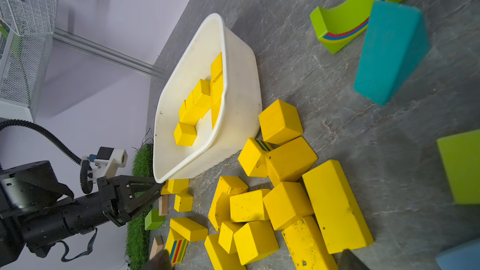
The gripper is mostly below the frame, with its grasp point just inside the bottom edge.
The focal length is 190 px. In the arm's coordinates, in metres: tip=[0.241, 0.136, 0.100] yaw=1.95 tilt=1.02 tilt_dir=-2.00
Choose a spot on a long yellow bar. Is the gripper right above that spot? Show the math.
Long yellow bar: at (312, 262)
Spot straight below the gripper: (329, 240)
Offset right in the image ~ -0.017 m
Offset up in the image ~ -0.017 m
Image right, in the arm's axes = (cos(yaw), sin(yaw)) = (cos(1.95), sin(1.95)) = (-0.370, 0.929)
Image up, in the arm's axes = (-sin(yaw), cos(yaw)) = (-0.929, -0.370)
Move = offset right * image right + offset up * image up = -0.017 * (-0.370, 0.929) + (-0.017) * (-0.929, -0.370) = (0.022, -0.010) m
New position = tip + move = (0.241, 0.136) + (0.022, -0.010) = (0.263, 0.126) m
Distance to move = sqrt(0.022**2 + (-0.010)**2) = 0.024 m
Lined up (within 0.02 m)? 0.024 >= 0.02, so no
